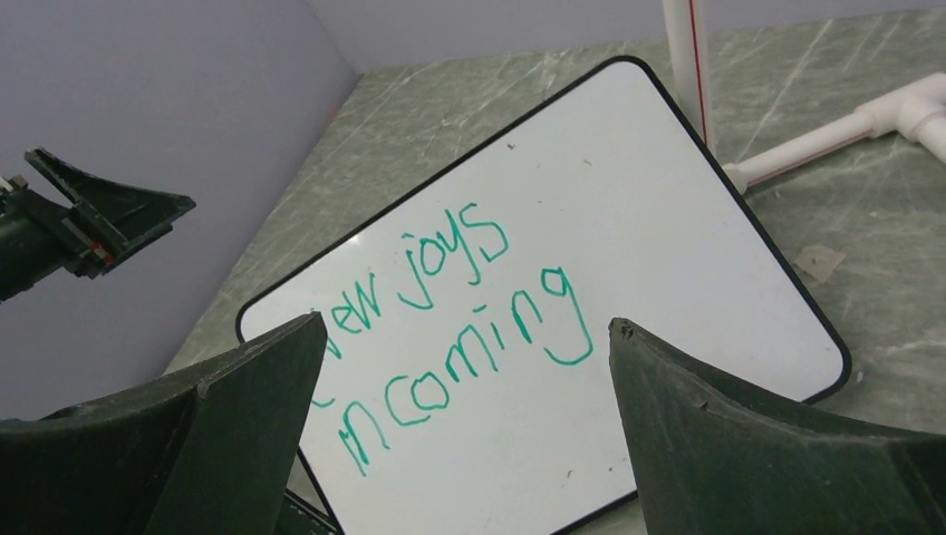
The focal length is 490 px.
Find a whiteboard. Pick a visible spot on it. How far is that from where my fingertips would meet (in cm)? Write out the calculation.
Where the fingertips would meet: pixel (463, 326), depth ~ 14.9 cm
Whiteboard: pixel (582, 225), depth ~ 38.2 cm
Forward = object depth - fingertip depth = 38.2 - 14.9 = 23.3 cm
Right of the fingertips ~ 8.5 cm
Down from the fingertips ~ -5.0 cm
Distance = sqrt(forward**2 + right**2 + down**2) = sqrt(23.3**2 + 8.5**2 + (-5.0)**2) = 25.3 cm
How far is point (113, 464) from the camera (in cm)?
6.6
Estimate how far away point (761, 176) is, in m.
0.47
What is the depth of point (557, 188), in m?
0.39
